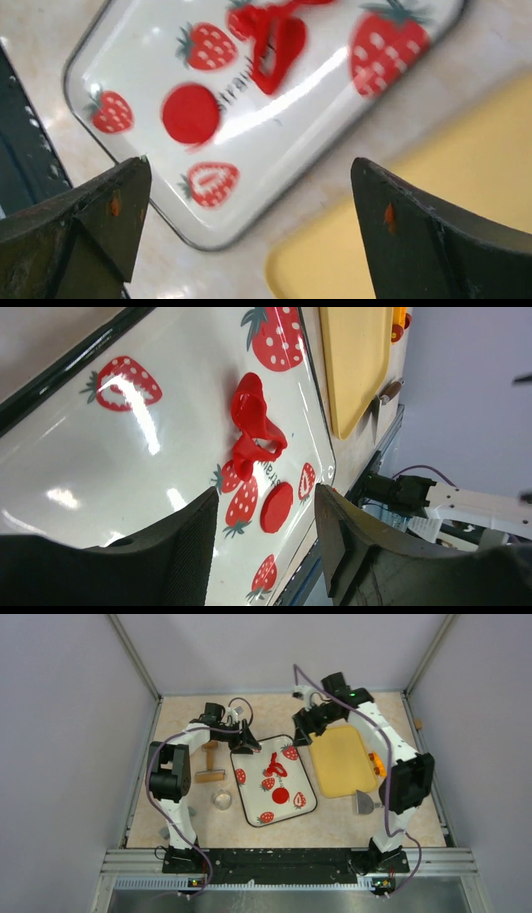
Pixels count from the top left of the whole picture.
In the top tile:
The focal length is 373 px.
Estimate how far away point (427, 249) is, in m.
0.083
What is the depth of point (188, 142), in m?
0.378
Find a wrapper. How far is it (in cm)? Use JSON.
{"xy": [190, 114], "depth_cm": 37.3}
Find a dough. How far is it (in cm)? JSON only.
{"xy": [276, 35], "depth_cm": 32.7}
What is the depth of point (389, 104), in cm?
31.4
